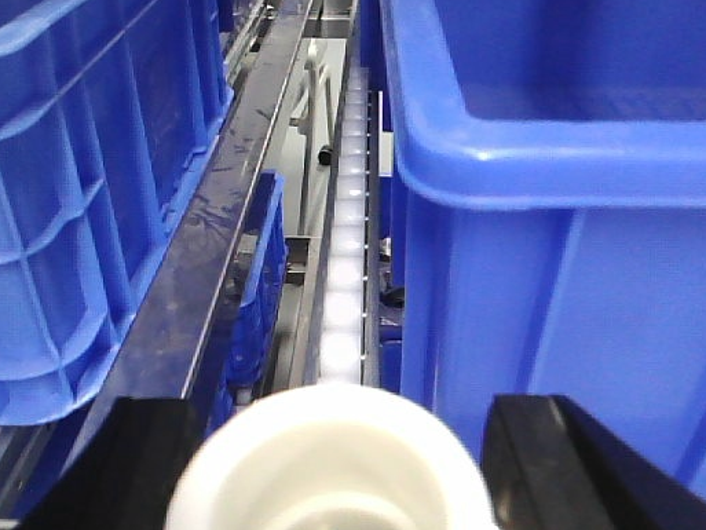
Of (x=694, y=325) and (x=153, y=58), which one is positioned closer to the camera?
(x=694, y=325)

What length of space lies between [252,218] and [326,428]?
377 mm

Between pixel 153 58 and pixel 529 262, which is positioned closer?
pixel 529 262

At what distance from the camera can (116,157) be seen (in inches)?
12.56

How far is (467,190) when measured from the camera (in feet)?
0.525

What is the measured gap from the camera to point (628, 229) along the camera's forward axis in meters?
0.178

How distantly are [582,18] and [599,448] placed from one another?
21.68 inches

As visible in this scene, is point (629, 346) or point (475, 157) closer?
point (475, 157)

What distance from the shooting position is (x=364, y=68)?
667 mm

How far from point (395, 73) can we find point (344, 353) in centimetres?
18.3

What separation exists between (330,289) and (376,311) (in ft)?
0.096

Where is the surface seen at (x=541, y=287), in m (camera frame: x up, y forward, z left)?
(-0.006, 0.195, -0.053)

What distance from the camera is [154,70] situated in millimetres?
377

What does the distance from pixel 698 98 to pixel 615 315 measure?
47.1cm

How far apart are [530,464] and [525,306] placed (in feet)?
0.383

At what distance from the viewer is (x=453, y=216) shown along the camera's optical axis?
177mm

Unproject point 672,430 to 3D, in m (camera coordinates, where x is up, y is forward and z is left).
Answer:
(-0.056, 0.234, -0.107)

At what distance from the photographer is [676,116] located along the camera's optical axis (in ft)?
1.872

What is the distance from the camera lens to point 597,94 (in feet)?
1.972

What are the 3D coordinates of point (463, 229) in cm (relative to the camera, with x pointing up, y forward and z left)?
(0.9, 17.9, -2.9)

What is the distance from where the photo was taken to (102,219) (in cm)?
29.7

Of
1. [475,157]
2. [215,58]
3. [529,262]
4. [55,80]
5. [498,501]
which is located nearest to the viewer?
[498,501]

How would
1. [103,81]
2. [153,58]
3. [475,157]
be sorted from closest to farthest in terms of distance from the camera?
[475,157] → [103,81] → [153,58]
